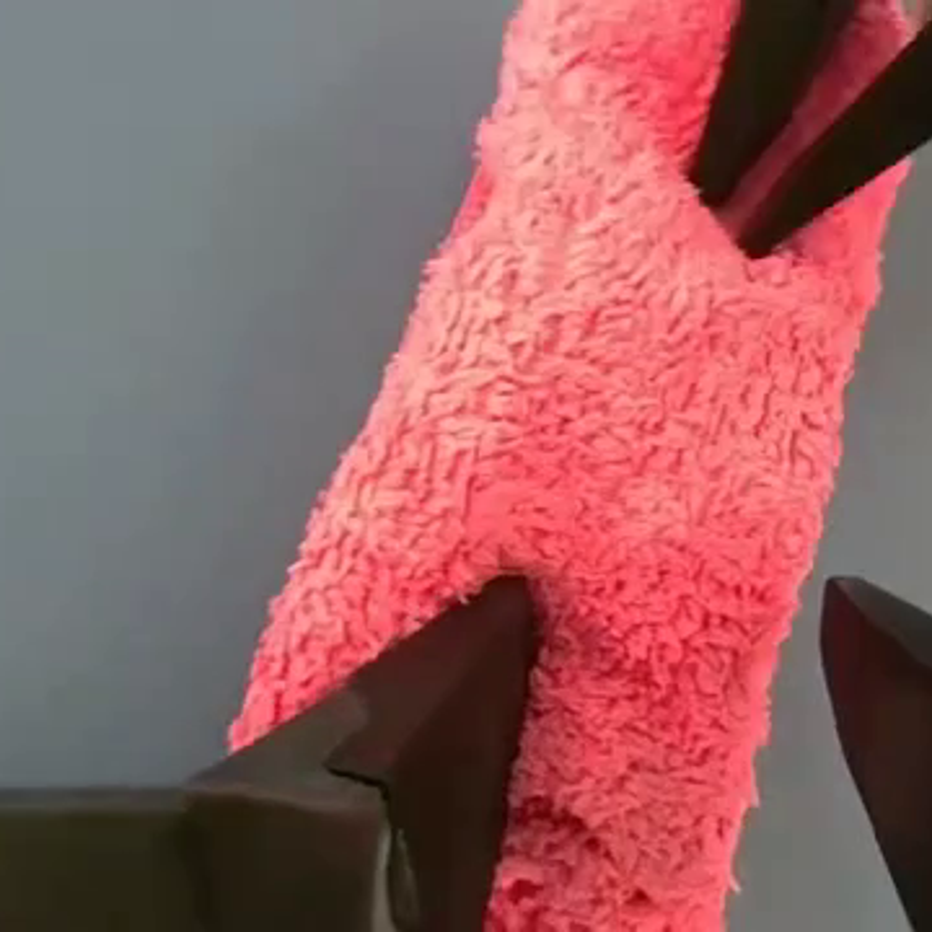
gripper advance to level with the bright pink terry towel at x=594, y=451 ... 6 mm
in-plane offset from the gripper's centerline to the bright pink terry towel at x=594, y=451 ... 10 mm left, 21 mm up
